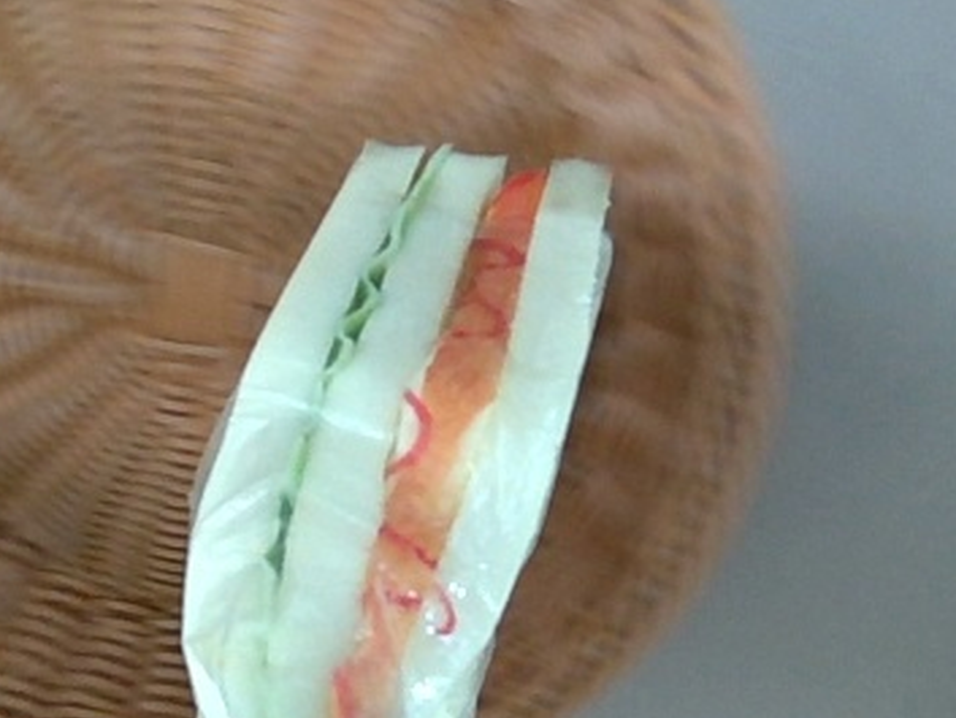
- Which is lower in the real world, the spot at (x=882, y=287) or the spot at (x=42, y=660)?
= spot at (x=882, y=287)
